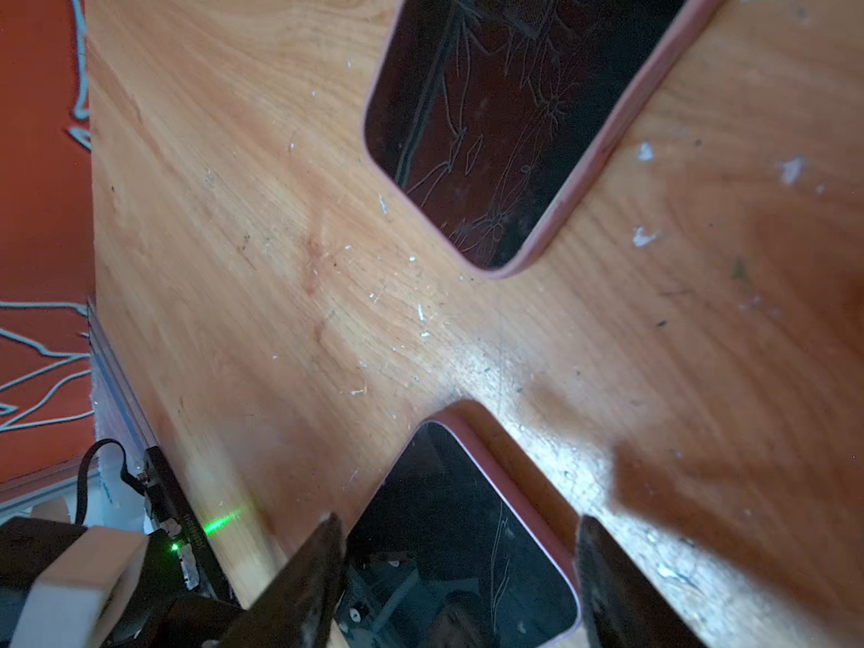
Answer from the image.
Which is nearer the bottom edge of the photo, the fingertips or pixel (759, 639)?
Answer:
pixel (759, 639)
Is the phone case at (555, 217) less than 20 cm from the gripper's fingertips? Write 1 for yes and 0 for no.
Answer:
1
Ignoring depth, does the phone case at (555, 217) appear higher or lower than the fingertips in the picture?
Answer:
higher
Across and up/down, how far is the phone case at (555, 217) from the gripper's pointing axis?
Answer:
right 2.5 cm and up 6.8 cm
